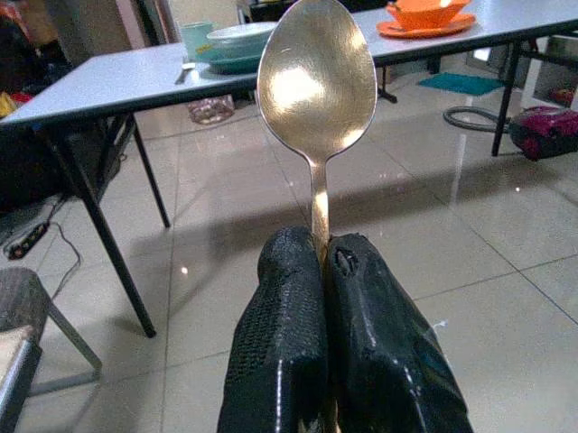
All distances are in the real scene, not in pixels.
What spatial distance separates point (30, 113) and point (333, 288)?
773 mm

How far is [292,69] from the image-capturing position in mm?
119

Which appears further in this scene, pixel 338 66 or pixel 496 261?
pixel 496 261

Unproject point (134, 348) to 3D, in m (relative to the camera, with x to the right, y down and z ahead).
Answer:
(-0.410, 0.345, 0.959)

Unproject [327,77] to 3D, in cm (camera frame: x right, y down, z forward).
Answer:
(1.2, -4.5, 11.8)

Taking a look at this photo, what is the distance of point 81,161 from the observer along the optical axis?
2.529 feet

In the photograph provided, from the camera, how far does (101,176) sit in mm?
839

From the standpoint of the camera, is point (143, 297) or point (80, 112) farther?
point (143, 297)

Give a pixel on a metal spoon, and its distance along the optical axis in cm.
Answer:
(315, 82), 11.8 cm

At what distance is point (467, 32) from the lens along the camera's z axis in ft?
2.450

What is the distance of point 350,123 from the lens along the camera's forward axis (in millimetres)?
117

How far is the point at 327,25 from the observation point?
0.387 ft

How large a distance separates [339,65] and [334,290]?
7.8cm

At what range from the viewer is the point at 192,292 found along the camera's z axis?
109.2 centimetres

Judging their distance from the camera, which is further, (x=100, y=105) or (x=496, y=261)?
(x=496, y=261)

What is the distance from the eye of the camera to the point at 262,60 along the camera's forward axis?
4.76 inches

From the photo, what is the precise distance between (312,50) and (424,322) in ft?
0.303

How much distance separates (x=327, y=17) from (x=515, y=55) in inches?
59.48
